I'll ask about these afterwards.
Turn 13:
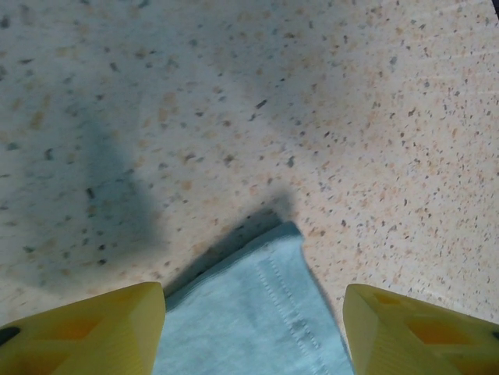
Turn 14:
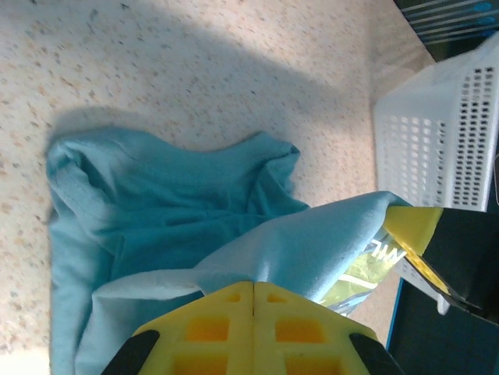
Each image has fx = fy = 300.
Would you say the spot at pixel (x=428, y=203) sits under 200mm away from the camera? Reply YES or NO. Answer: NO.
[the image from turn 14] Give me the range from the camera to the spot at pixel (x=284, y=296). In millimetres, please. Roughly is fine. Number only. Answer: 80
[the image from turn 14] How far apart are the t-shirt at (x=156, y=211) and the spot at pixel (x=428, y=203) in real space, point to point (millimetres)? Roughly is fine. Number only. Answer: 337
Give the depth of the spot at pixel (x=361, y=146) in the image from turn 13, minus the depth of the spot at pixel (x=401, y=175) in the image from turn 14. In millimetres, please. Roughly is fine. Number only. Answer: -256
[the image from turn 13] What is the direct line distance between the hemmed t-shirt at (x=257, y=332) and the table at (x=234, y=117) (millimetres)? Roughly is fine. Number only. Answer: 93
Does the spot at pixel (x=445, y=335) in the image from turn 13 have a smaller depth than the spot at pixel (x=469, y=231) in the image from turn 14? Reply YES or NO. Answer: YES.
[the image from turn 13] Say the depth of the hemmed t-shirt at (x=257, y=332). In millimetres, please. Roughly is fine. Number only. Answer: 134
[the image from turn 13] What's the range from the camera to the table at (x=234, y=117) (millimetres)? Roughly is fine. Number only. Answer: 108
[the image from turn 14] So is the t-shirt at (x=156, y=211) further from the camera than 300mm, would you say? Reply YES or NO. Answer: NO.
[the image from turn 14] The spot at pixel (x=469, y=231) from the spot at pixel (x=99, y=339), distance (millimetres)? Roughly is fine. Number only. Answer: 231
